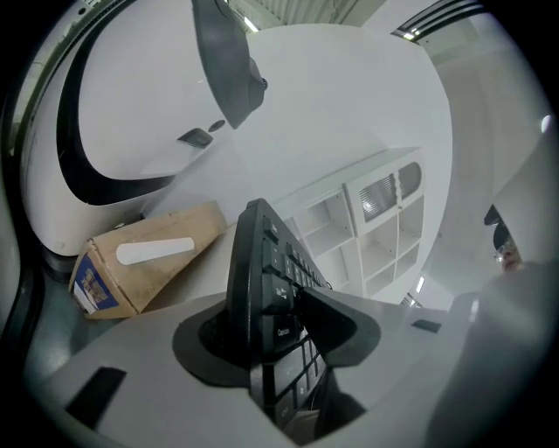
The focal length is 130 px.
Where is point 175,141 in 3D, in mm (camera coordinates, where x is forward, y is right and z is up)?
(141, -142, 116)

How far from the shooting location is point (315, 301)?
0.280 feet

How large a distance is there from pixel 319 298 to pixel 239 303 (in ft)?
0.175

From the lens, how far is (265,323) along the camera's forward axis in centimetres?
6.8

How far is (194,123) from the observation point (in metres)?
0.138

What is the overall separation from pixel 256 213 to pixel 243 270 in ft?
0.151

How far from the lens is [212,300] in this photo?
8.1 centimetres

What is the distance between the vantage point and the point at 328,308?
0.073 meters

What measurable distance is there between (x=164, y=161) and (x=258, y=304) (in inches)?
8.74

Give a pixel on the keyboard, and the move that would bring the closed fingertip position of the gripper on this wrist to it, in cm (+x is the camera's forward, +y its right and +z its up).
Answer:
(261, 288), offset (-3.2, -1.8, 1.3)

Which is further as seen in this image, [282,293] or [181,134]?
[181,134]

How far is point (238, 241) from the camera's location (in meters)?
0.094

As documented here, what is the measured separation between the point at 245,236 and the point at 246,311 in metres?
0.050

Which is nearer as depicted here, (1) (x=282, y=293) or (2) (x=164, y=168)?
(1) (x=282, y=293)

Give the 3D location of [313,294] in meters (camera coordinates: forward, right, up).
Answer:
(0.091, 0.027, -0.053)

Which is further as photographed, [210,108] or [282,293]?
[210,108]

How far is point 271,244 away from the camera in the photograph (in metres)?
0.099

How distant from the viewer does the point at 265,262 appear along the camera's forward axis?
0.295 ft
